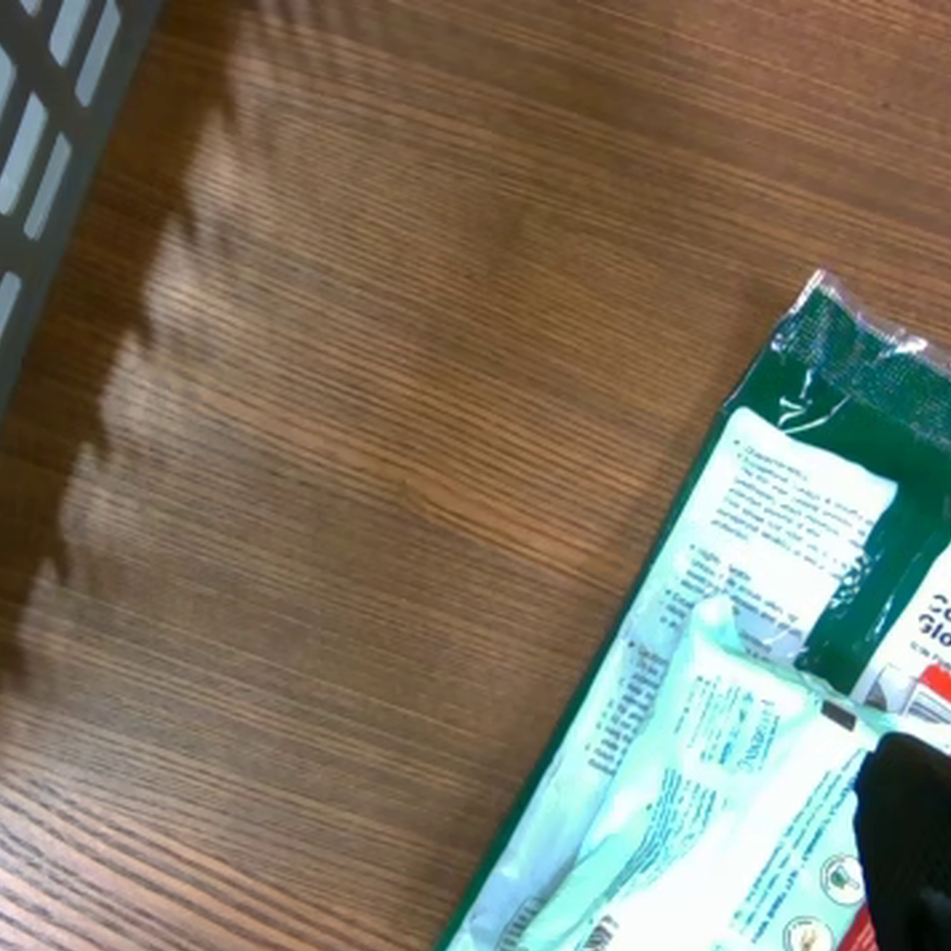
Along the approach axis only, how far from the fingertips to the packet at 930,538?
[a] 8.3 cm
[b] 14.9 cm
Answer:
[b]
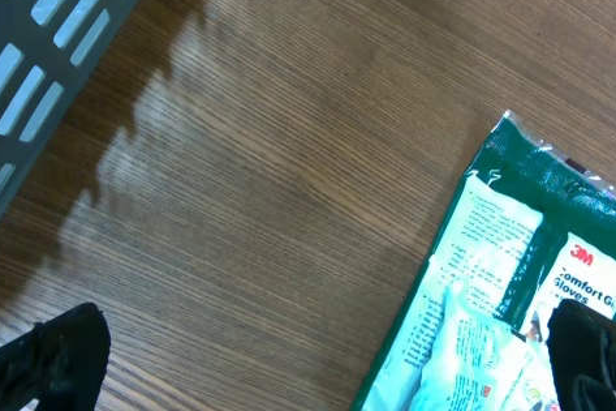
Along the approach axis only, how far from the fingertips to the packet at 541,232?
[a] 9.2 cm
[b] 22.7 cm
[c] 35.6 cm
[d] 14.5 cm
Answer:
[d]
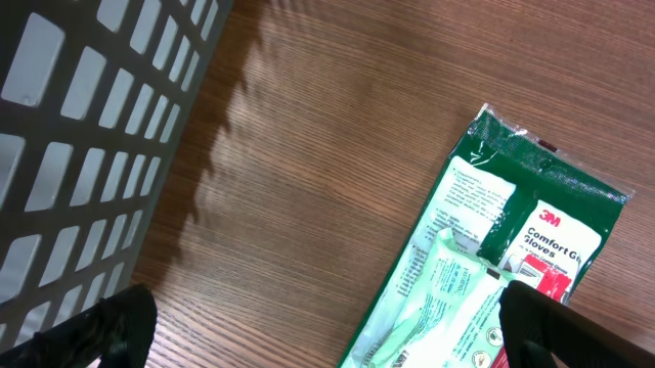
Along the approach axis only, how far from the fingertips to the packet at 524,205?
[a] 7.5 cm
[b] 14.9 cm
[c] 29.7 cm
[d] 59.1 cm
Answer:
[b]
